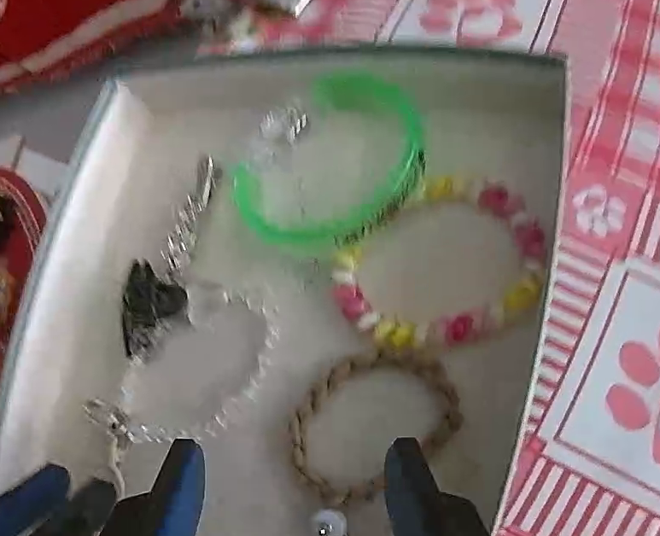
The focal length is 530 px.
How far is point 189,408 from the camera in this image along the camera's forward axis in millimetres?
196

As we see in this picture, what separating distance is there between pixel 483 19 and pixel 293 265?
0.140 m

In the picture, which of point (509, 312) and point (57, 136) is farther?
point (57, 136)

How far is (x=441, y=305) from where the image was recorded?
173 mm

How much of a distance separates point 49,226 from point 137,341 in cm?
7.4

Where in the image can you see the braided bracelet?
(375, 422)

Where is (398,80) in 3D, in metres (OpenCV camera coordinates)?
(0.026, -0.071, 0.190)

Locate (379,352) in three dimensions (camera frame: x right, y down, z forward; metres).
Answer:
(0.017, 0.028, 0.175)

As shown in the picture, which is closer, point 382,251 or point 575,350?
point 575,350

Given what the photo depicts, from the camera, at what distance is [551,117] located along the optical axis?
0.569 feet

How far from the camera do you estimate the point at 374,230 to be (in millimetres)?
190

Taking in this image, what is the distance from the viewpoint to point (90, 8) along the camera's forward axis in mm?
996

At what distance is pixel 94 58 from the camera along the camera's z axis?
1.148 meters

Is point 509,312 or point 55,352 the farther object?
point 55,352

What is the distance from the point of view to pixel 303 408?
178mm

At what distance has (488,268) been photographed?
171 millimetres

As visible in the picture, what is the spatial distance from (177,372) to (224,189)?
81mm

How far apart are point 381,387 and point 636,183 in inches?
4.66
